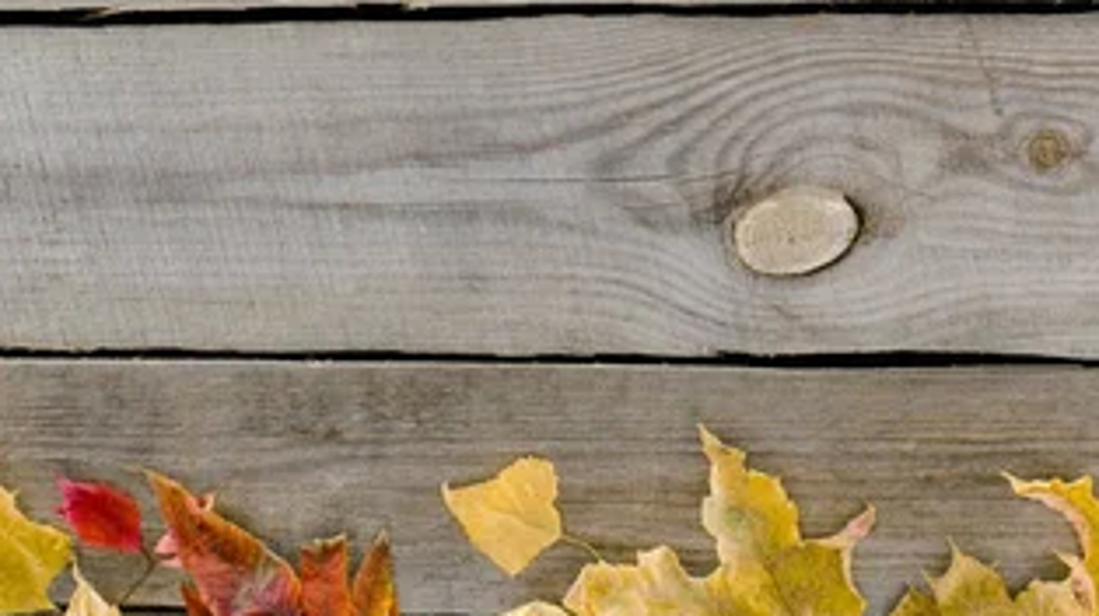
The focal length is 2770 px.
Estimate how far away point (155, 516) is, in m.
1.053
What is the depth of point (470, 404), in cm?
104.4
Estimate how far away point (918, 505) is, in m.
1.034
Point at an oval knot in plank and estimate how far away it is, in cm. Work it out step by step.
Location: (796, 232)
Edge pixels: (733, 246), (859, 218)
Size in pixels = √((859 − 733)² + (246 − 218)²) = 129 px
Physical size ≈ 4.8 cm
Depth = focal length × physical size / size in pixels = 2770 × 4.8 / 129 = 103.1 cm
